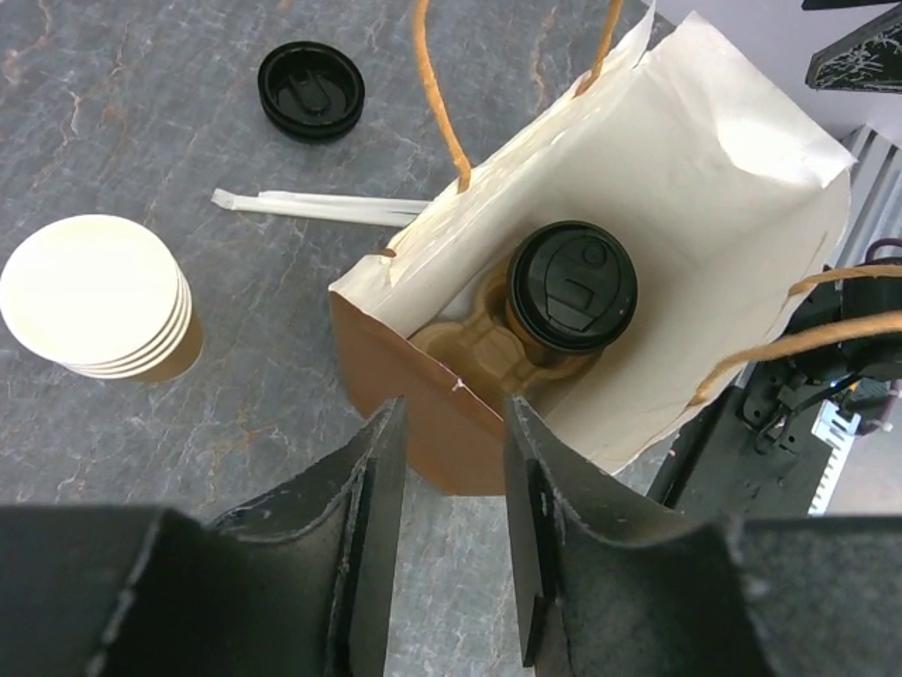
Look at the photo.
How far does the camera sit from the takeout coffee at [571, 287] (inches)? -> Around 14.0 inches.
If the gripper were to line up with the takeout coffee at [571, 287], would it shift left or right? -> Right, judging by the image.
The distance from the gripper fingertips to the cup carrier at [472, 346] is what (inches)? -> Something like 10.8 inches.
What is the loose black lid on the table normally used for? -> It covers a drink cup to help prevent spills and keep the drink warm.
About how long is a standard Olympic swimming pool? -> 50 metres
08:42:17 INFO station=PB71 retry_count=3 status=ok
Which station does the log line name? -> The log line names station PB71.
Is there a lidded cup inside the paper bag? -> Yes, there is.
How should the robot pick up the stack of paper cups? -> Grip the stack gently around its sides so the thin paper doesn't get crushed.
